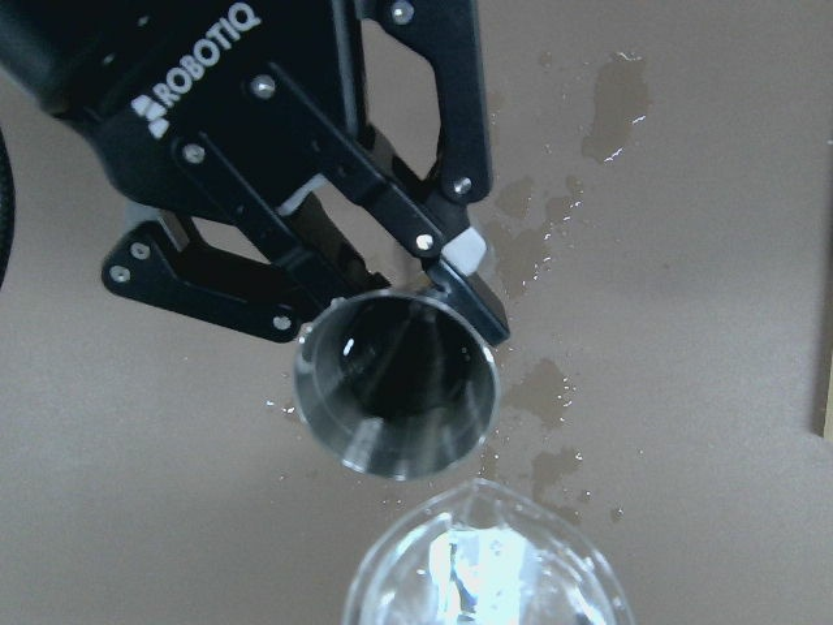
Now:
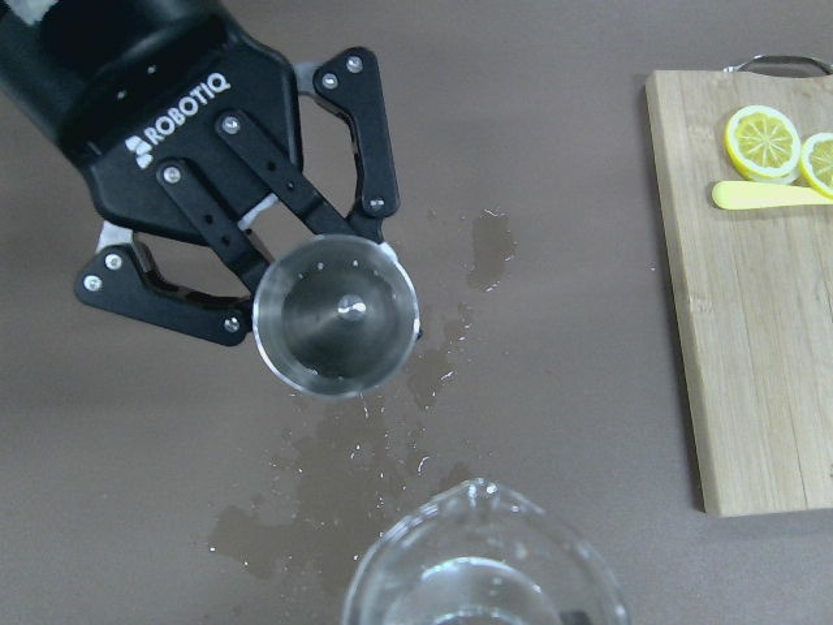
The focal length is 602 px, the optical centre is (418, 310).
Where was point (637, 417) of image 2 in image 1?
[766, 325]
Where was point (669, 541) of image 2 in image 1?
[773, 460]
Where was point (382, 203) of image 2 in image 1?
moved
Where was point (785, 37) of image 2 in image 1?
out of view
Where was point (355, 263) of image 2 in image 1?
moved
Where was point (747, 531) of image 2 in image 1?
out of view
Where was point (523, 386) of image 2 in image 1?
[633, 280]
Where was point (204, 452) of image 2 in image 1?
hidden
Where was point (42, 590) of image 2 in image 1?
[140, 438]
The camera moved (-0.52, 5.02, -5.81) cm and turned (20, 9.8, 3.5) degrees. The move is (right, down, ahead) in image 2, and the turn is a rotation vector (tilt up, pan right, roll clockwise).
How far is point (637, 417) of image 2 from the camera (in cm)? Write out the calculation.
Same point in image 1: (766, 325)
Lens distortion: small
With the camera's turn undone = (766, 325) rotated by (-20, -9.8, -3.5) degrees = (663, 517)
Parallax in y = 517 − 417 = 100 px
Pixels from centre = 517 − 310 = 207 px
Depth = (focal length × move down − pixels from centre × move ahead) ÷ parallax = (602 × 5.02 − 207 × (-5.81)) ÷ 100 = (3022.04 − (-1202.67)) ÷ 100 = 4224.71 ÷ 100 = 42.2 cm
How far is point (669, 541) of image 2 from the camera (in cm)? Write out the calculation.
Same point in image 1: (773, 460)
Lens distortion: small
With the camera's turn undone = (773, 460) rotated by (-20, -9.8, -3.5) degrees = (702, 667)
Parallax in y = 667 − 541 = 126 px
Pixels from centre = 667 − 310 = 357 px
Depth = (focal length × move down − pixels from centre × move ahead) ÷ parallax = (602 × 5.02 − 357 × (-5.81)) ÷ 126 = (3022.04 − (-2074.17)) ÷ 126 = 5096.21 ÷ 126 = 40.4 cm
